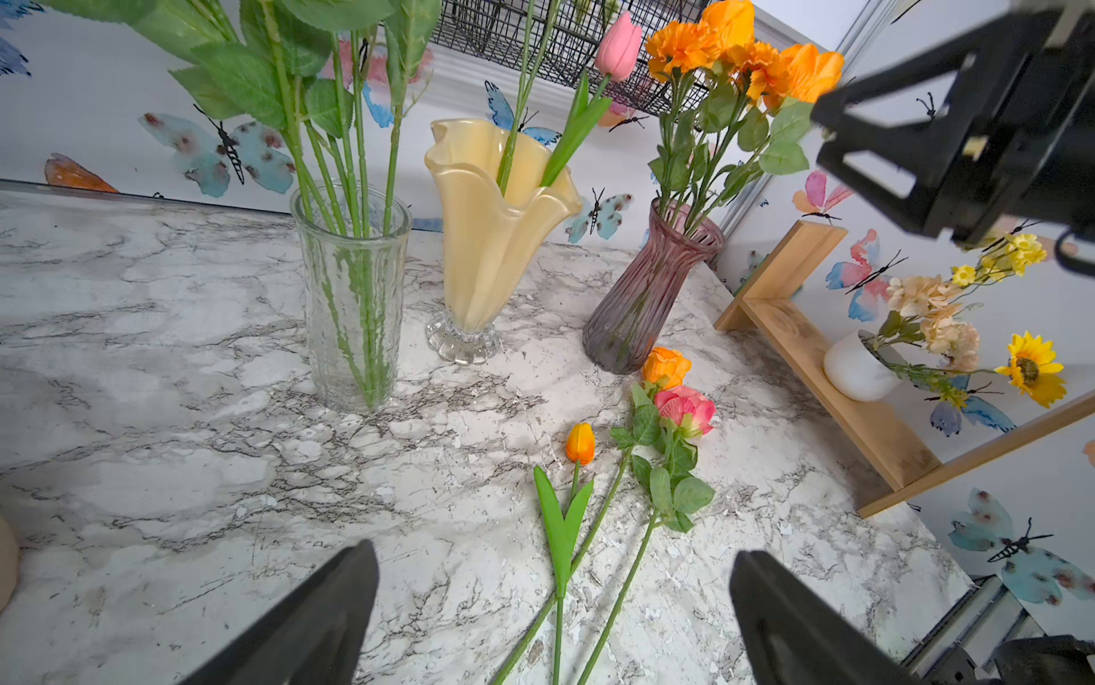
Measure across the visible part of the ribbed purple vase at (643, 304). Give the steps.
Real span ≈ 20.5 cm
Edge pixels: (608, 370), (683, 232)
Span in pixels = √((683 − 608)² + (370 − 232)²) = 157 px
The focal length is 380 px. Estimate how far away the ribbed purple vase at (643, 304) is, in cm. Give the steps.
Distance = focal length × real span / span in pixels = 380 × 20.5 / 157 = 49.6 cm
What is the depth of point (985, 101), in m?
0.159
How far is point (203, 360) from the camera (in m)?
0.366
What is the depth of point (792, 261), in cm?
67.3
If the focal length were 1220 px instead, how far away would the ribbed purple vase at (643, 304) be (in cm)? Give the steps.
Distance = focal length × real span / span in pixels = 1220 × 20.5 / 157 = 159.3 cm
